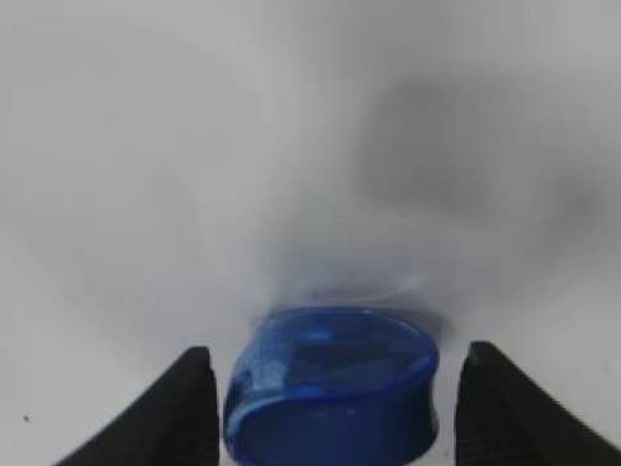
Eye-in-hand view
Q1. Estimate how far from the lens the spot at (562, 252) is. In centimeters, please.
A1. It's 12.5 centimeters away.

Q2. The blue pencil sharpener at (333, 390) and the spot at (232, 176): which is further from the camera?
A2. Farther: the spot at (232, 176)

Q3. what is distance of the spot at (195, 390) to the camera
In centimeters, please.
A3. It's 10.2 centimeters away.

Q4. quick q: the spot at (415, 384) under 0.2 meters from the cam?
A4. Yes.

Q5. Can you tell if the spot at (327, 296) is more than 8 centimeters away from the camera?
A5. Yes.

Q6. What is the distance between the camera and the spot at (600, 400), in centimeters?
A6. The camera is 13.4 centimeters from the spot at (600, 400).

